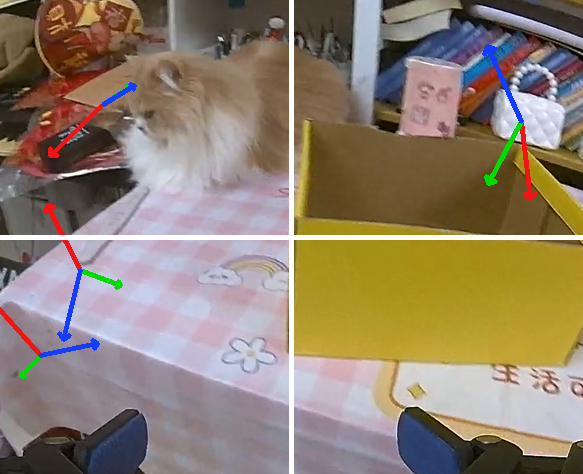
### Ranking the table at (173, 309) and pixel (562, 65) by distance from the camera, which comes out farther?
pixel (562, 65)

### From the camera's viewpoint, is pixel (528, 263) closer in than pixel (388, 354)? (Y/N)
Y

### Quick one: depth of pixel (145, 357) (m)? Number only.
0.334

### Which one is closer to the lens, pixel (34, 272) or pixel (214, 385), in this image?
pixel (214, 385)

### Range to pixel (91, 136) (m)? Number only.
0.638

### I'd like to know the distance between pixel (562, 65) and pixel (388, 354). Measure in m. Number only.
0.674

